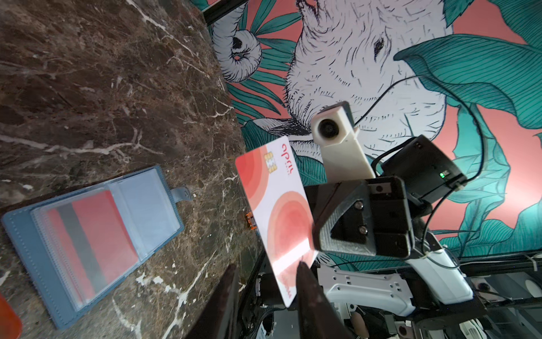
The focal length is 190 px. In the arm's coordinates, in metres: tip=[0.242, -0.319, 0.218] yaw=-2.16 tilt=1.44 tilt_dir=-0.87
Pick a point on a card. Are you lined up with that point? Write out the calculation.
Card: at (268, 171)
Going straight down, the gripper lands at: (34, 313)
Gap right in the picture ≈ -0.017 m, after correcting for the viewing angle (in raw pixels, the point is right of the landing spot)
Gap up in the picture ≈ 0.045 m
Picture right, in the arm's axes = (cos(yaw), sin(yaw)) = (cos(-2.16), sin(-2.16)) = (-0.556, -0.831)
Picture up, in the arm's axes = (-sin(yaw), cos(yaw)) = (0.831, -0.556)
Move = gap right × picture right + gap up × picture up = -0.017 × (-0.556, -0.831) + 0.045 × (0.831, -0.556) = (0.047, -0.011) m
New position = tip + move = (0.242, -0.319) + (0.047, -0.011) = (0.289, -0.330) m
Distance to move = √(0.047² + (-0.011)²) = 0.048 m
Lined up (within 0.02 m)? 0.048 ≥ 0.02, so no
